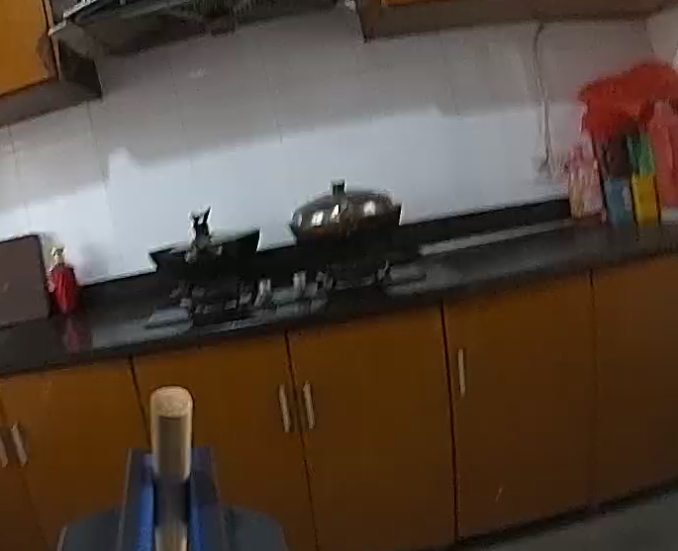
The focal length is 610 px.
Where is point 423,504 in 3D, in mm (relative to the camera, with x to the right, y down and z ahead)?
(245, 588, 1523)

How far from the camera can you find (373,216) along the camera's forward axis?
1.60 metres

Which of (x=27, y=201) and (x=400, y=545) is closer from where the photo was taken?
(x=400, y=545)

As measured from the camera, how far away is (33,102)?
1632mm

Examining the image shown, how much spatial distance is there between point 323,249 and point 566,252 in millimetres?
673

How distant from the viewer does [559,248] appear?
163.4 cm

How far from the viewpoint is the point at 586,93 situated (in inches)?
76.78

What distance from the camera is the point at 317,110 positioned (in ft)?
6.30

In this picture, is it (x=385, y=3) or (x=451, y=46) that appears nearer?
(x=385, y=3)

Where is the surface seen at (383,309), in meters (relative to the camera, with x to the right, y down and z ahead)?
(0.106, 0.077, 1.431)

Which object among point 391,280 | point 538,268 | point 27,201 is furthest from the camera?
point 27,201

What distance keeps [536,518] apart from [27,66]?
1.91m

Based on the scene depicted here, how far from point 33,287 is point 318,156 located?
3.418 feet

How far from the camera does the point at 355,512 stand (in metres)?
1.51

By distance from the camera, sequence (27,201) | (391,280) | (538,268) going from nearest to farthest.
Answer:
(538,268), (391,280), (27,201)

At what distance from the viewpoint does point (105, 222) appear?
74.79 inches

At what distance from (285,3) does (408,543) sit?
160.4cm

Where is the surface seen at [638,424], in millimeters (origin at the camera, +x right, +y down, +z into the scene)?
(880, 390, 1548)

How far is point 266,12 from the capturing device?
178.8 centimetres

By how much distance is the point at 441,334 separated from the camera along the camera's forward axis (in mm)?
1456

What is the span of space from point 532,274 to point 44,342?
4.335ft

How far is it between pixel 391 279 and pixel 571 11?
1163 mm

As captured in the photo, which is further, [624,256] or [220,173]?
[220,173]
